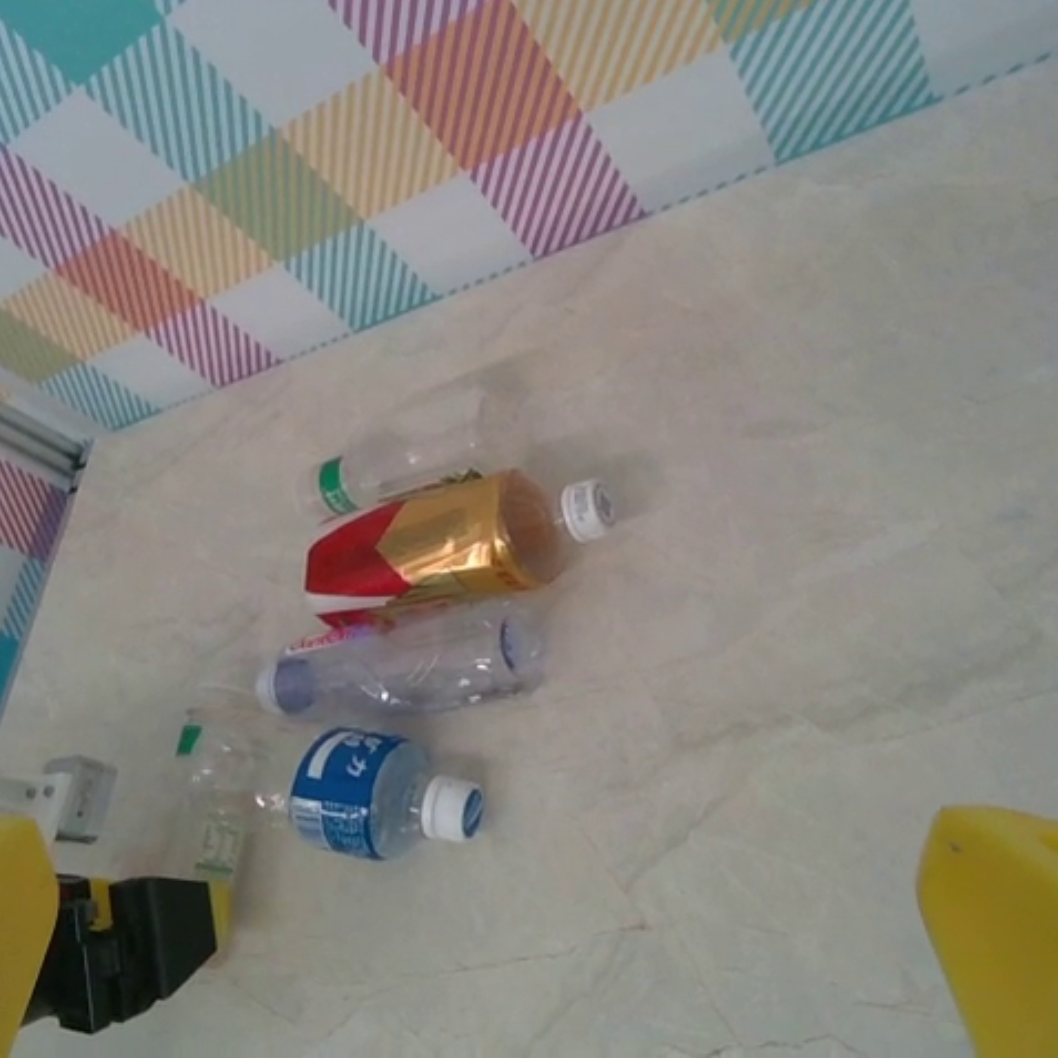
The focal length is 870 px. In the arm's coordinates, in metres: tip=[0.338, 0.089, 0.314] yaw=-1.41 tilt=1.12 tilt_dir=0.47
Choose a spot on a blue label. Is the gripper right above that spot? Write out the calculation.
Blue label: at (333, 786)
Spot straight below the gripper: (943, 1007)
Error right in the image ≈ -0.244 m
Error up in the image ≈ 0.105 m
Image right, in the arm's axes = (cos(yaw), sin(yaw)) = (cos(-1.41), sin(-1.41)) = (0.160, -0.987)
Image up, in the arm's axes = (-sin(yaw), cos(yaw)) = (0.987, 0.160)
Move = error right * image right + error up * image up = -0.244 * (0.160, -0.987) + 0.105 * (0.987, 0.160) = (0.065, 0.258) m
New position = tip + move = (0.338, 0.089) + (0.065, 0.258) = (0.403, 0.347) m
Length of the move = sqrt(0.065^2 + 0.258^2) = 0.266 m
Lined up (within 0.02 m)? 0.266 >= 0.02, so no
